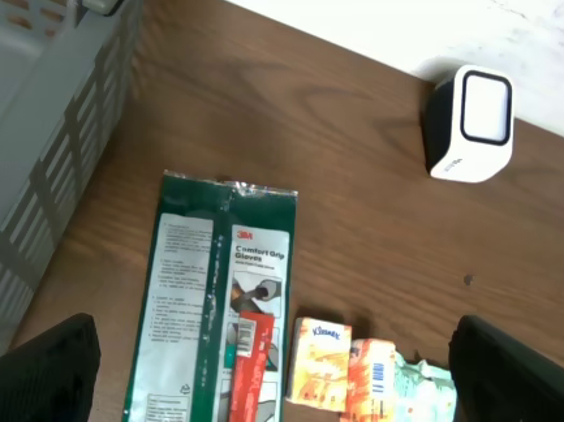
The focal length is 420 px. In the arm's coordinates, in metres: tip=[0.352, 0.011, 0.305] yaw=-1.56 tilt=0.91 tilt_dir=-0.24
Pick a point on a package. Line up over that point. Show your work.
Package: at (223, 305)
Spot straight below the gripper: (159, 361)
Error right in the image ~ 0.053 m
Error up in the image ~ 0.049 m
Image right, in the arm's axes = (cos(yaw), sin(yaw)) = (cos(-1.56), sin(-1.56)) = (0.011, -1.000)
Image up, in the arm's axes = (-sin(yaw), cos(yaw)) = (1.000, 0.011)
Move = error right * image right + error up * image up = 0.053 * (0.011, -1.000) + 0.049 * (1.000, 0.011) = (0.050, -0.052) m
Goal = tip + move = (0.352, 0.011) + (0.050, -0.052) = (0.402, -0.041) m
Length of the move = sqrt(0.050**2 + (-0.052)**2) = 0.072 m
Lined up already (within 0.02 m)? 0.072 >= 0.02, so no
